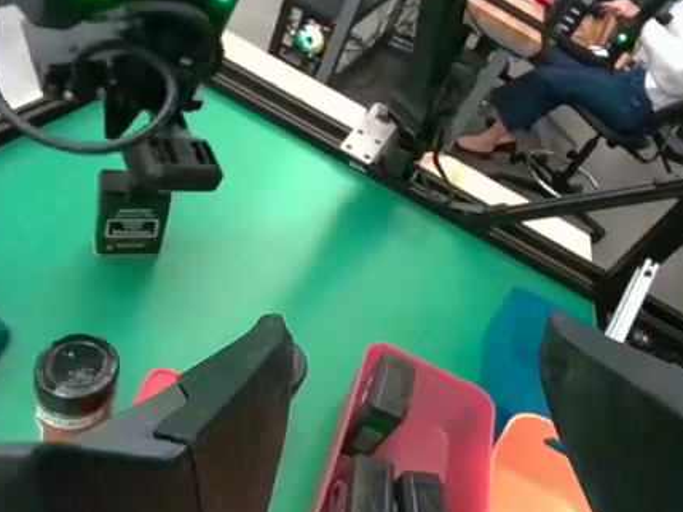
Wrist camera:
With respect to the gripper, is the grey box at (128, 224) located on the left or on the right?
Answer:
Left.
Sideways move to line up with the dark jar at (74, 385), please. Report lengths in mm. No need to be exact. Write numbers in words.
Answer:
Left one hundred seventy-eight millimetres.
which way in the cam pic up or down so the jaws face the dark jar at (74, 385)
Answer:
Down.
